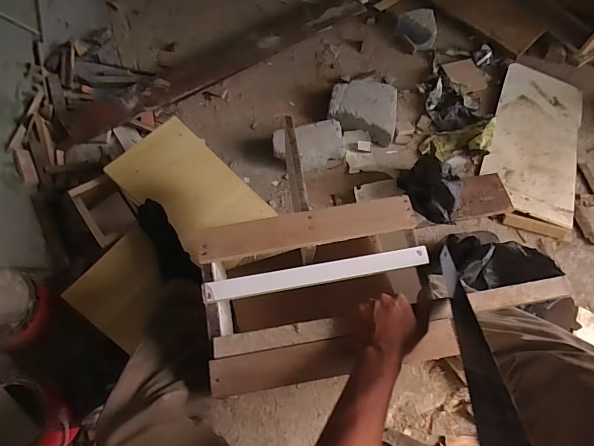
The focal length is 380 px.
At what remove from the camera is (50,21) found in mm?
1304

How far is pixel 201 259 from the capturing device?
0.577 meters

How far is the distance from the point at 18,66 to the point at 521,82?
159.5cm

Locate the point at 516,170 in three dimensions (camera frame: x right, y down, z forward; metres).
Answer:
(0.639, -0.152, 1.100)

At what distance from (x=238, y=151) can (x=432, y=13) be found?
819mm

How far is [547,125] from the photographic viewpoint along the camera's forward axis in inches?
46.32

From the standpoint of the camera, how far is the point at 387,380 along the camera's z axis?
44.6cm

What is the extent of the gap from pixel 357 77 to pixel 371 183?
40.0 cm

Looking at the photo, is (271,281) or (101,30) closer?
(271,281)

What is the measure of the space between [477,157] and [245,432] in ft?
3.142

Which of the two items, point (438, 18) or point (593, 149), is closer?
point (593, 149)

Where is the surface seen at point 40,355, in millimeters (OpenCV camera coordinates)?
(-505, 261, 743)

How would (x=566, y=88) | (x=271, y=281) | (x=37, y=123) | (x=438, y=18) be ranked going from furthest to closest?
1. (x=438, y=18)
2. (x=566, y=88)
3. (x=37, y=123)
4. (x=271, y=281)

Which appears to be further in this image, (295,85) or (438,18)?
(438,18)

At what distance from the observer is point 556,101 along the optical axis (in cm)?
121.8

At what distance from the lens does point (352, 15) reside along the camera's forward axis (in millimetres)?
1365

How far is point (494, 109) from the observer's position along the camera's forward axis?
1189mm

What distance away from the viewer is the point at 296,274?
1.971ft

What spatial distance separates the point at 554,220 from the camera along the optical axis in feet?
3.428

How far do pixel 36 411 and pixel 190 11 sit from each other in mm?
1288

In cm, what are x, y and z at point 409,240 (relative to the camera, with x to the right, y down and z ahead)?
(18.1, 2.8, 61.0)

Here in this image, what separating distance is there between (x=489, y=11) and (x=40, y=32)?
5.089ft

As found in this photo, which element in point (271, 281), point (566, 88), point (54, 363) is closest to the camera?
point (271, 281)
